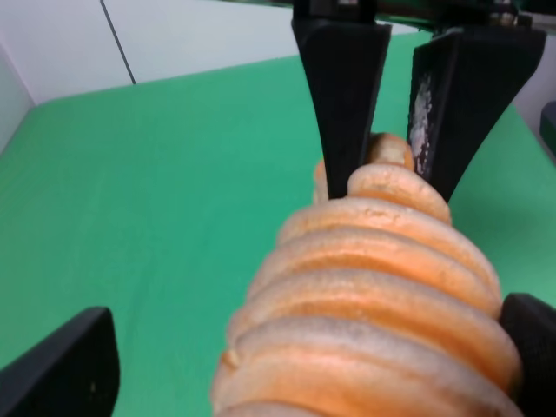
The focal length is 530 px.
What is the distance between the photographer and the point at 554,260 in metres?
0.34

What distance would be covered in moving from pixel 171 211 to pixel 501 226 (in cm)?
27.1

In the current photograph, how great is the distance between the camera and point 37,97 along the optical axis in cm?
72.6

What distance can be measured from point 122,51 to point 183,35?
84mm

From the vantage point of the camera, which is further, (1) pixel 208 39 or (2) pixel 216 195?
(1) pixel 208 39

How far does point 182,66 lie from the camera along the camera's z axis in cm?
69.1

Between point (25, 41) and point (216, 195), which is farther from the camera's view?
point (25, 41)

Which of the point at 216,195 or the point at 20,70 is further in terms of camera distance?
the point at 20,70

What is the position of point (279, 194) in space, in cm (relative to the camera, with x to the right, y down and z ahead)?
(0.2, -0.9, 46.2)

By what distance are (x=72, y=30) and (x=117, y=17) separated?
6.1 cm

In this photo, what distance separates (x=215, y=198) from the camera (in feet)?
1.56

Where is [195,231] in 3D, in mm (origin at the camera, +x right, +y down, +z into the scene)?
(-69, 23, 447)

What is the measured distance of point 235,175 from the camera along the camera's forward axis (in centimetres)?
49.4

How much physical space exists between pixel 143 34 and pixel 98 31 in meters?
0.06

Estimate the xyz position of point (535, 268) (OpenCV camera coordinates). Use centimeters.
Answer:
(16.1, 4.0, 33.3)

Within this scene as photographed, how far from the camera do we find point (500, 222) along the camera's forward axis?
0.36 m

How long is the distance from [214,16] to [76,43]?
0.18 metres

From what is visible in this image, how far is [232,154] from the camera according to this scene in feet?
1.71

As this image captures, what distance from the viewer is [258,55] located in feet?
2.23

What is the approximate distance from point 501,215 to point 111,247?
311 mm

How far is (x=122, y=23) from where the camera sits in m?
0.65
